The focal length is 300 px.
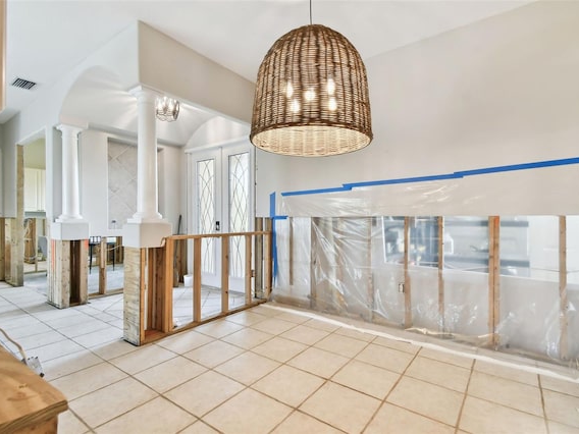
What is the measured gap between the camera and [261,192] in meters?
4.29

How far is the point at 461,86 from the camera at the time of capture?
2794mm

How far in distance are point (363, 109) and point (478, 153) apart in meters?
1.73

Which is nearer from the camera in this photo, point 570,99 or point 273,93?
point 273,93

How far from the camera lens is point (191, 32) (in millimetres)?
2865

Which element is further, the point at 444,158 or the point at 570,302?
the point at 444,158

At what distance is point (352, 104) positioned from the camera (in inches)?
59.6

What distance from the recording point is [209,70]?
3.36 meters

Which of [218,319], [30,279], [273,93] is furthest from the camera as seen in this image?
[30,279]

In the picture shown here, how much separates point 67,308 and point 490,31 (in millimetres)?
5598

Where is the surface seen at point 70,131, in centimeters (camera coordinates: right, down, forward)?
(-291, -113, 398)

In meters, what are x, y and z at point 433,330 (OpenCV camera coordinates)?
(1.42, 1.12, 2.93)

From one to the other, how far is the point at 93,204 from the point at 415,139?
4621 millimetres

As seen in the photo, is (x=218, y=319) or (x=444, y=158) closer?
(x=444, y=158)

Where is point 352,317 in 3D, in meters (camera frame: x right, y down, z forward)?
(0.72, 1.16, 3.44)

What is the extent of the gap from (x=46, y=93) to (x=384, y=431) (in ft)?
18.0

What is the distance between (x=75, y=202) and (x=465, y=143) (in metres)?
4.71

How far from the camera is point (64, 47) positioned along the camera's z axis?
3101 millimetres

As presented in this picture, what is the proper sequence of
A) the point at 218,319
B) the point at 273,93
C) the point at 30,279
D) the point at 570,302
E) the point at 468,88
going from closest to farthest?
the point at 273,93, the point at 570,302, the point at 468,88, the point at 218,319, the point at 30,279

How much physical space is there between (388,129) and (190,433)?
3.10 metres

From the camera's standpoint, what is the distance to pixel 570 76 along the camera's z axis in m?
2.34

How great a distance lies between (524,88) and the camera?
2.51 metres

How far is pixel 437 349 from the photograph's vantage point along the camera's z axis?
8.70 ft
